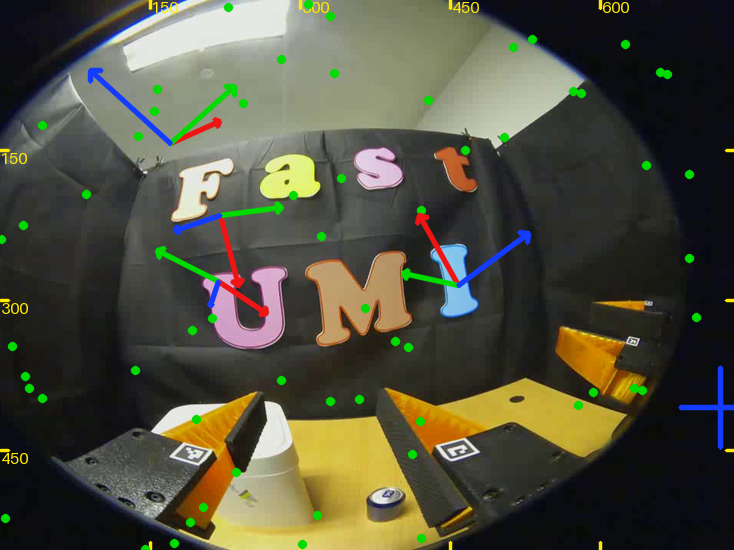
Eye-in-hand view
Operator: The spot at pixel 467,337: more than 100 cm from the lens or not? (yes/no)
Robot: no
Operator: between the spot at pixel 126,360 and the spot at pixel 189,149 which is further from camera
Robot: spot at pixel 189,149
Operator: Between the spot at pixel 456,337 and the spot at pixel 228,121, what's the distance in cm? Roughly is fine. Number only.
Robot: 264
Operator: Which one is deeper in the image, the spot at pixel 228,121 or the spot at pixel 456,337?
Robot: spot at pixel 228,121
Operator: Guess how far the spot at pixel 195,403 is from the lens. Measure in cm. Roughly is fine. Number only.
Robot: 59
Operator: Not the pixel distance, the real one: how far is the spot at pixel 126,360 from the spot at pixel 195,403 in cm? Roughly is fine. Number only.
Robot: 35
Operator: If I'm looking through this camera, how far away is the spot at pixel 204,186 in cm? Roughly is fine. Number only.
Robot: 74
